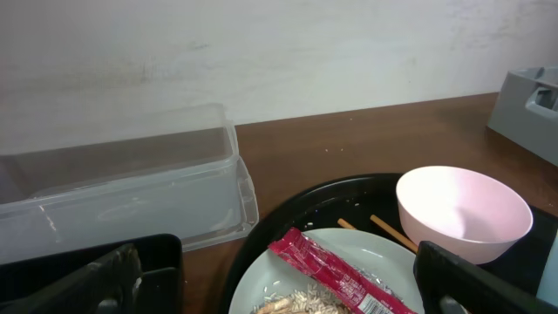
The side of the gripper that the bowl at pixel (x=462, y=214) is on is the right.
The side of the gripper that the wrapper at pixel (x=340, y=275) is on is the right.
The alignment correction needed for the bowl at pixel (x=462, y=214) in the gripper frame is 8.6 inches to the right and 5.3 inches down.
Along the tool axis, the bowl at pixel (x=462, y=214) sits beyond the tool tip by 7.9 inches.
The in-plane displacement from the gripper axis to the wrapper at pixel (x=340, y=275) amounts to 2.2 inches to the right and 5.3 inches down.
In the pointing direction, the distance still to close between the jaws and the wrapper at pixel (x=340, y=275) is 4.4 inches.
